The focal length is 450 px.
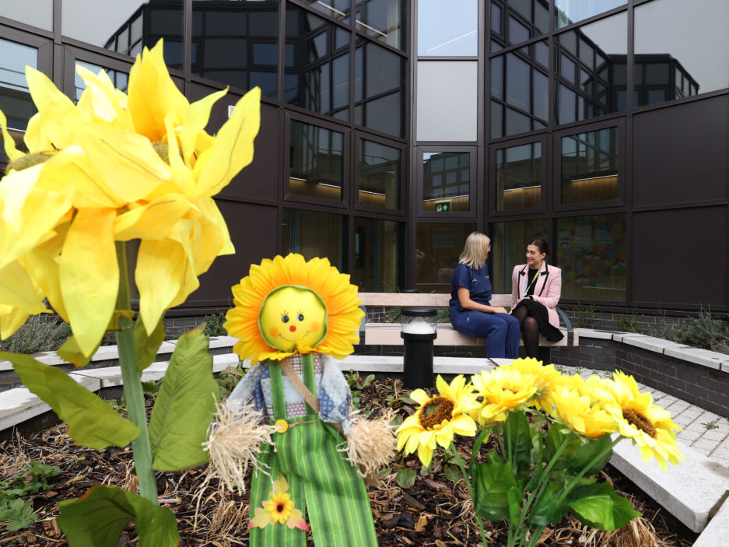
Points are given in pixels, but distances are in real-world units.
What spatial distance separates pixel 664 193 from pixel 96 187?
7992 millimetres

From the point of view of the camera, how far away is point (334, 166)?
301 inches

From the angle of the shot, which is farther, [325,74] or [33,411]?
[325,74]

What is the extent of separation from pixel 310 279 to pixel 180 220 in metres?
0.74

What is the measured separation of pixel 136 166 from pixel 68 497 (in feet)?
4.98

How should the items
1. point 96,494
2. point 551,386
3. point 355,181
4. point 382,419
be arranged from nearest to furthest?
1. point 96,494
2. point 551,386
3. point 382,419
4. point 355,181

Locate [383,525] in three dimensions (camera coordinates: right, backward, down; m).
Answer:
(0.06, -1.43, 0.80)

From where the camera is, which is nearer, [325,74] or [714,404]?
[714,404]

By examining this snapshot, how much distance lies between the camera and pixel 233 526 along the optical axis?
56.3 inches

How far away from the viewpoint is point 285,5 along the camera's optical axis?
22.5 ft

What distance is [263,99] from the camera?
665cm

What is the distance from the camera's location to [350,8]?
780 centimetres

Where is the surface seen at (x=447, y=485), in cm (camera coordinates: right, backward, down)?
(31, -169, 79)

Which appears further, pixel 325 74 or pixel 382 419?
pixel 325 74

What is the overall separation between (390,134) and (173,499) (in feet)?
25.3

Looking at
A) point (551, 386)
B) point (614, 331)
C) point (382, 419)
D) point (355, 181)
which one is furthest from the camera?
point (355, 181)

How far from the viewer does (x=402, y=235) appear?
867cm

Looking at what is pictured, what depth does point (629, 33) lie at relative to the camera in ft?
23.5

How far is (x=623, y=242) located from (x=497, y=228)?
2.14m

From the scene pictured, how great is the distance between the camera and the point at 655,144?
693 centimetres

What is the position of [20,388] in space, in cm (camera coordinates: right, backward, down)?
(-184, -238, 61)

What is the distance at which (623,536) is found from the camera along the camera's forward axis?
130 centimetres

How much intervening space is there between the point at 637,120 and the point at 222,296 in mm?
6807
